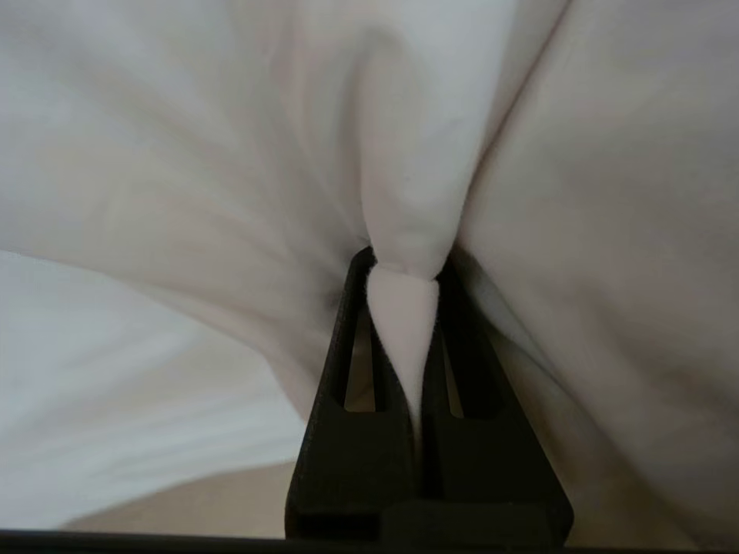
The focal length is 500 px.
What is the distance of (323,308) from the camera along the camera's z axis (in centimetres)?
15.1

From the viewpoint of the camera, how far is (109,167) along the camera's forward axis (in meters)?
0.145

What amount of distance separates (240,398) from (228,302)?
0.101 feet

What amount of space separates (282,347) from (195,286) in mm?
33

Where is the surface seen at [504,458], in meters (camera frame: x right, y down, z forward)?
(0.021, 0.028, 0.077)

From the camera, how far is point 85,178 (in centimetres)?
14.5

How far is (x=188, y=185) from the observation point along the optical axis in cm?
14.6

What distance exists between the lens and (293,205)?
0.145m

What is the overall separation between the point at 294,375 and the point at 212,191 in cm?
6.0

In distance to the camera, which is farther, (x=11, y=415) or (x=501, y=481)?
(x=11, y=415)

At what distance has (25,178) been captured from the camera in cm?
14.3

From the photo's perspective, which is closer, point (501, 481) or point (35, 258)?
point (501, 481)

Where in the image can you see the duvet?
[415, 154]

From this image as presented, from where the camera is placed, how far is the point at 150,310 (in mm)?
156

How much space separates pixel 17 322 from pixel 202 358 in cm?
6.1

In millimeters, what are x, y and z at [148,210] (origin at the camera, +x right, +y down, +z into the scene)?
(-65, -20, 146)

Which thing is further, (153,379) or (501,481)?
(153,379)

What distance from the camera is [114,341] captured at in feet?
0.514
